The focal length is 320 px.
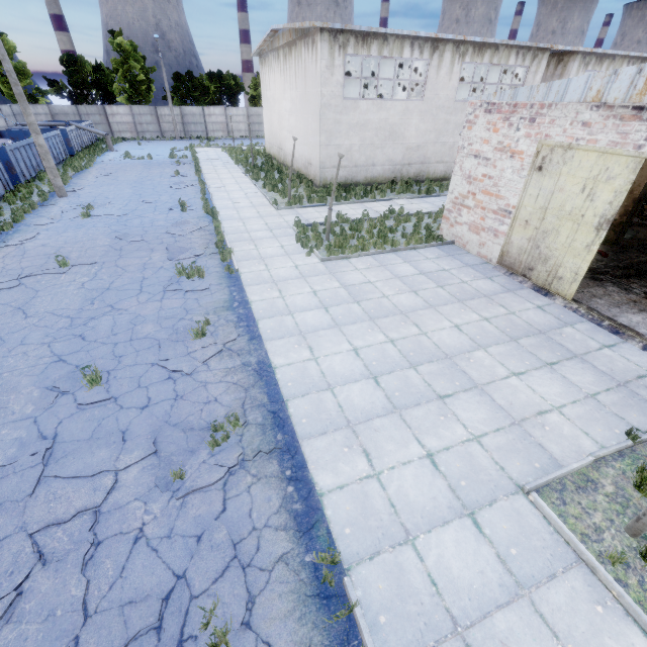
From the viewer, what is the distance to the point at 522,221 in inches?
419

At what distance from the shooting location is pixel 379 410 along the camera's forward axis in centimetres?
629

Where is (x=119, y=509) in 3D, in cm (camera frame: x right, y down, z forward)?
(-297, 270, 471)

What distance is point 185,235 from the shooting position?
1398 cm

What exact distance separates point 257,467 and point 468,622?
3.35m

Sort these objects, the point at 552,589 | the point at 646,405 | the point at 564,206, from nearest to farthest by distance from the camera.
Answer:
the point at 552,589 → the point at 646,405 → the point at 564,206

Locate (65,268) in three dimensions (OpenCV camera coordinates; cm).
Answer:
(-881, -188, 1103)

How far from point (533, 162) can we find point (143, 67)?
49.7 m

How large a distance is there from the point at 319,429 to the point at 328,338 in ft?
9.00

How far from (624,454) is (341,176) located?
2020 cm

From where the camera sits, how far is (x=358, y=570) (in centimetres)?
415

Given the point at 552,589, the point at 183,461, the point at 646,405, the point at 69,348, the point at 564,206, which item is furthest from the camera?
the point at 564,206

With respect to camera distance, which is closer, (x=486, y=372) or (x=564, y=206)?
(x=486, y=372)

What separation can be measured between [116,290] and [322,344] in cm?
680

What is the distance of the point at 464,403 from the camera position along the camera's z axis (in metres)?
6.47

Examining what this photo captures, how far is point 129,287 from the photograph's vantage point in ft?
33.1

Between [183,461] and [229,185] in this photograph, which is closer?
[183,461]

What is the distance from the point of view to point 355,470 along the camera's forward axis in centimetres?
527

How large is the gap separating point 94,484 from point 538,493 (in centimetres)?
684

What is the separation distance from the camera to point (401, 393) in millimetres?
6664

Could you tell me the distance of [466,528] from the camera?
4590 mm

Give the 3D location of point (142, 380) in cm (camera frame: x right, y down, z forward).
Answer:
(-383, 121, 684)

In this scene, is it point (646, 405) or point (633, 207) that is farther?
point (633, 207)
